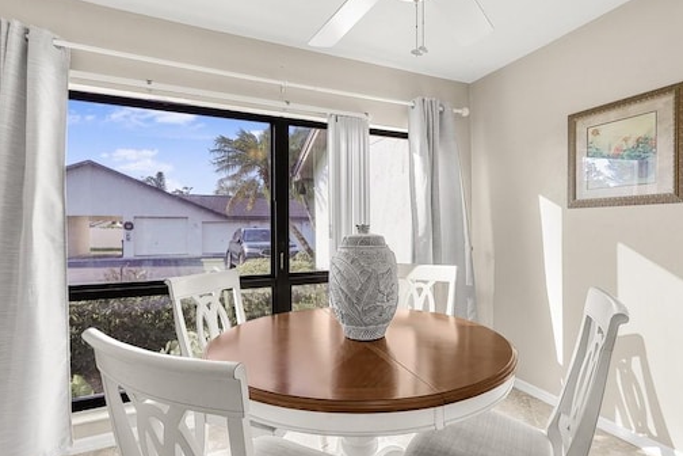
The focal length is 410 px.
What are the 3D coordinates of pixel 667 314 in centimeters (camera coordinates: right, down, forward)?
(170, 45, 208)

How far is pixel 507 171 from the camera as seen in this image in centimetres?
310

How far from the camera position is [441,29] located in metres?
2.53

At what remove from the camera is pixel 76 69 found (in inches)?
89.0

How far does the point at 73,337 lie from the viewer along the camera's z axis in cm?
238

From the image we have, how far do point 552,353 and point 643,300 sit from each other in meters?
0.76

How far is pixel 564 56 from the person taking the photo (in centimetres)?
265

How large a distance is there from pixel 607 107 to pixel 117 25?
283cm

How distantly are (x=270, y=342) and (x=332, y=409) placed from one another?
545 mm

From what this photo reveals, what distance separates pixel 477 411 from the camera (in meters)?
1.07

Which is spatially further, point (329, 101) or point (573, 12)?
point (329, 101)

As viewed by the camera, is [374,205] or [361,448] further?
[374,205]

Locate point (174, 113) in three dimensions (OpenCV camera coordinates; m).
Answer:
(-1.03, -0.71, 2.60)

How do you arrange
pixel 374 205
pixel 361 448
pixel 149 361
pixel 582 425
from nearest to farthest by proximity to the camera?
pixel 149 361
pixel 582 425
pixel 361 448
pixel 374 205

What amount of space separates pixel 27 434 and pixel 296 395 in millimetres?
1778

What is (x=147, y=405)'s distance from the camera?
837 millimetres

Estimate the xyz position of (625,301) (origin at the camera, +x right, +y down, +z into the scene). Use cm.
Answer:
(162, 42, 229)

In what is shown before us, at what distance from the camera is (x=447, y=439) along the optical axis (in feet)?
4.32

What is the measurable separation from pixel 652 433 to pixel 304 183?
253 centimetres

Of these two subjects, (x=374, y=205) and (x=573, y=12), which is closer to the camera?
(x=573, y=12)

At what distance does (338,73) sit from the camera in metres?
2.94

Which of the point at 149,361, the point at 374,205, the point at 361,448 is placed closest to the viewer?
the point at 149,361

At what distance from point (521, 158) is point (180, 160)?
2.34 metres
